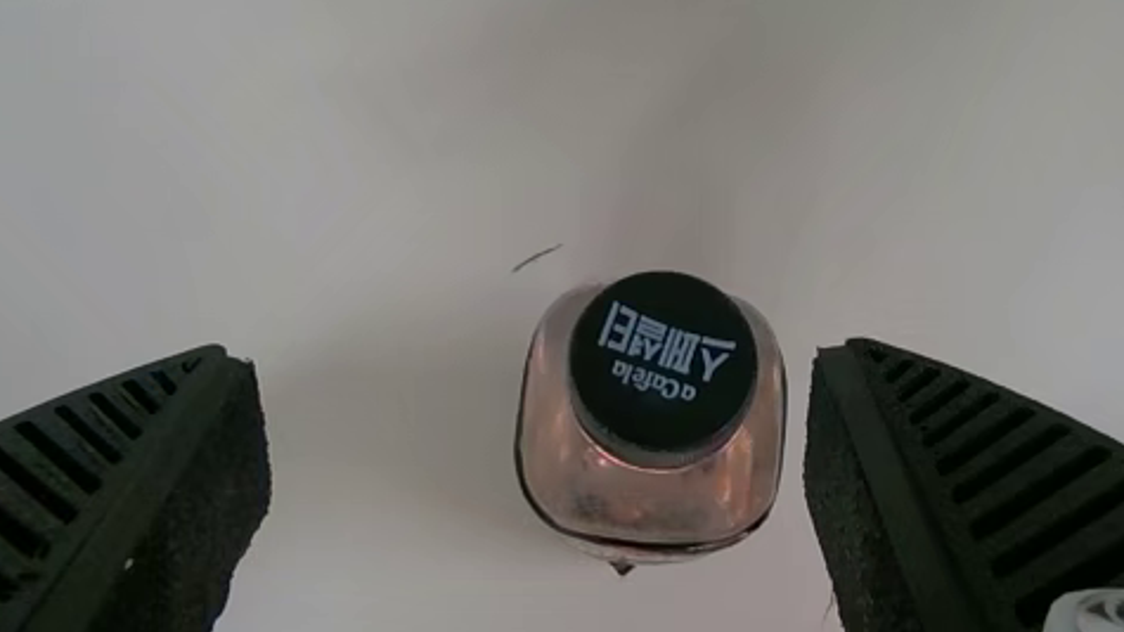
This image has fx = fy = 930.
- true width of the round black cap: 0.037 m.
- the round black cap depth value: 0.186 m.
